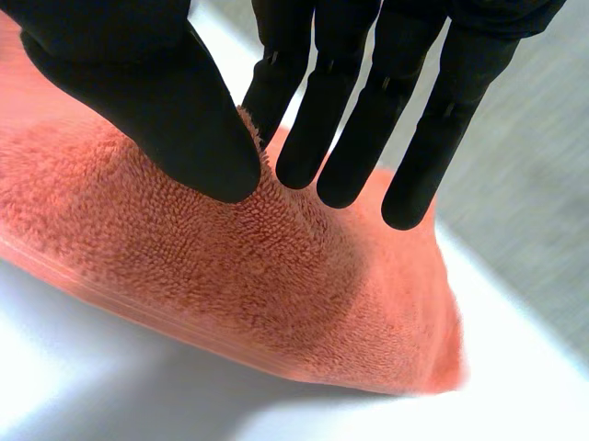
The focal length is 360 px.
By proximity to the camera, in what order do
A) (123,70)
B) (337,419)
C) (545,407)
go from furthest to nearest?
(545,407)
(337,419)
(123,70)

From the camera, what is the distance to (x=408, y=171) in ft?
0.432

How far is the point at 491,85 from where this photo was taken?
0.519 m

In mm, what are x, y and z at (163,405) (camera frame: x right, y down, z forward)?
(-64, 95, 181)

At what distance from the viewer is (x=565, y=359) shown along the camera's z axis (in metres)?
0.515

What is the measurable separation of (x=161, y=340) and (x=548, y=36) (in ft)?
1.905

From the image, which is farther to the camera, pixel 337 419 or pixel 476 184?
pixel 476 184

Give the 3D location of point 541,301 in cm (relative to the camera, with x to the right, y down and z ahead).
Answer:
(37.7, 12.7, 54.0)

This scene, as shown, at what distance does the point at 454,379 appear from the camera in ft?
1.062

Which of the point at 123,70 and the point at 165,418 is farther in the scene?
the point at 165,418

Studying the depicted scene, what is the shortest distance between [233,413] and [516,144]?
52.4cm

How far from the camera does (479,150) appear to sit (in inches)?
21.47

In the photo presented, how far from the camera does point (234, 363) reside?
0.713 ft

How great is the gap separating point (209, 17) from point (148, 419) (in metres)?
0.763

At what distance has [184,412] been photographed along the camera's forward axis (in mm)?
184

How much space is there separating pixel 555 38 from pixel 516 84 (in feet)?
0.217

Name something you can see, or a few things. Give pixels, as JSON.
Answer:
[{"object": "towel", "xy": [184, 266]}]

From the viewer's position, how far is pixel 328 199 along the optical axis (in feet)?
0.472
